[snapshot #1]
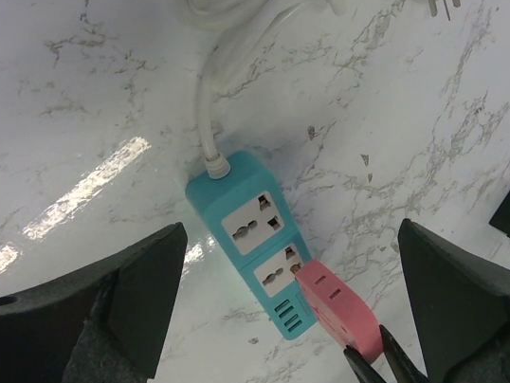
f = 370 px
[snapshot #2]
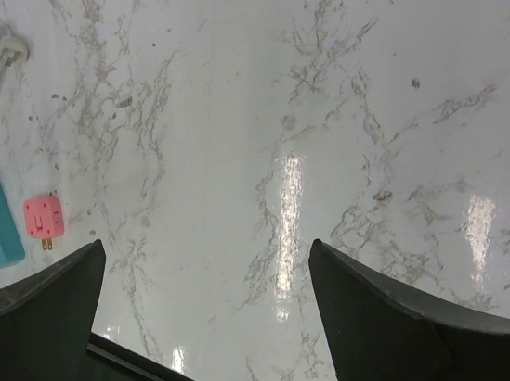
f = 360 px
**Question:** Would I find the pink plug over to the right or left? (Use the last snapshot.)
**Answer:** left

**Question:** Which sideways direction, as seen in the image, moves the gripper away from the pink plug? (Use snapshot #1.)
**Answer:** left

